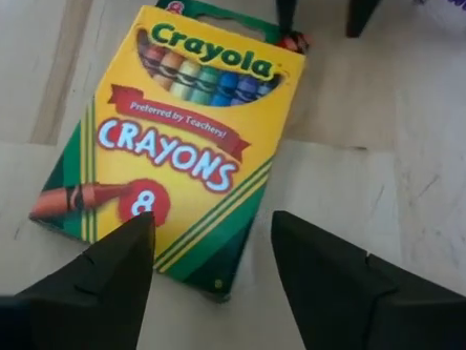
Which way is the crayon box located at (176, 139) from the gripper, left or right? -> To grasp the crayon box located at (176, 139), the jaws have to slide left.
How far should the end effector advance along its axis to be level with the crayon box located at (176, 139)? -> Projected onto the approach axis, the distance from the fingertips to the crayon box located at (176, 139) comes to 1.9 cm.
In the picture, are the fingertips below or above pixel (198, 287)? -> In the picture, the fingertips are above pixel (198, 287).
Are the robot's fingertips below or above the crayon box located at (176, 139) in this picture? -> In the picture, the robot's fingertips are below the crayon box located at (176, 139).
